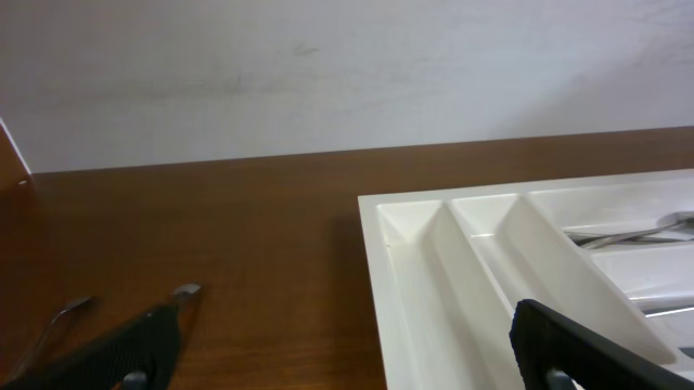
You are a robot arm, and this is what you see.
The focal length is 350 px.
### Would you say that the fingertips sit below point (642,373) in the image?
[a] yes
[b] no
b

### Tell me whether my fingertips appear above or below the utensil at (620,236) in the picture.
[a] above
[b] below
b

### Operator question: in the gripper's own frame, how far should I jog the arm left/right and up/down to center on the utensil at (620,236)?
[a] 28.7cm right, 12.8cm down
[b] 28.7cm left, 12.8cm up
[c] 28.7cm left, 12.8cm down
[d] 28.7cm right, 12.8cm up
a

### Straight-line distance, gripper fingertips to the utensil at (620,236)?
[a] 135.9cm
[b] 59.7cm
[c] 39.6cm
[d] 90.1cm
c

